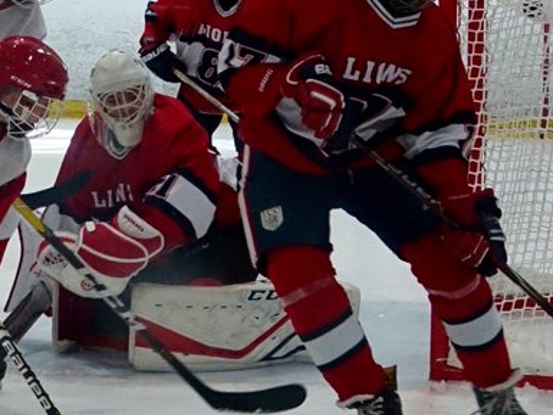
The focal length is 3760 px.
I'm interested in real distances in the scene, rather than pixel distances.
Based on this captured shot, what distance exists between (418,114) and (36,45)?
650 mm

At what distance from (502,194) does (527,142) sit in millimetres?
174

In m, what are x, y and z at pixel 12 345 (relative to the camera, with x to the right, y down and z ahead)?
(-0.44, 0.23, 6.28)

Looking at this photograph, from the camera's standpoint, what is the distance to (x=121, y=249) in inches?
292

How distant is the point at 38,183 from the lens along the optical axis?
44.9 ft

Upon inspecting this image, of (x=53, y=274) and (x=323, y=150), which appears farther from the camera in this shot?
(x=53, y=274)

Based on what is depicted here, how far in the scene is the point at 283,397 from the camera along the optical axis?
6444 mm

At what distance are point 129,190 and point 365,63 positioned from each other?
1964 millimetres

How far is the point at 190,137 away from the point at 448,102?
1.62 meters

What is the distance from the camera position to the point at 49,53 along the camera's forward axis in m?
6.26

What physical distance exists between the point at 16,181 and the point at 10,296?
160 cm

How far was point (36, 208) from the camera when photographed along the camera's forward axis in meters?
8.24

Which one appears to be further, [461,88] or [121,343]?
[121,343]

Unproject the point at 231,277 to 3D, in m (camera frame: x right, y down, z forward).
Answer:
(-0.09, 0.15, 8.01)

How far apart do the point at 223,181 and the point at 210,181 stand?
251 mm

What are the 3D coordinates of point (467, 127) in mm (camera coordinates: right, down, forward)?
(324, -137, 6377)

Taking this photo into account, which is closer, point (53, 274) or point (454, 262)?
point (454, 262)

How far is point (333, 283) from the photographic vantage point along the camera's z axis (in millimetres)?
6127

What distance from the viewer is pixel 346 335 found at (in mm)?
6162

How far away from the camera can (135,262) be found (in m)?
7.44

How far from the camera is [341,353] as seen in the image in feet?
20.2
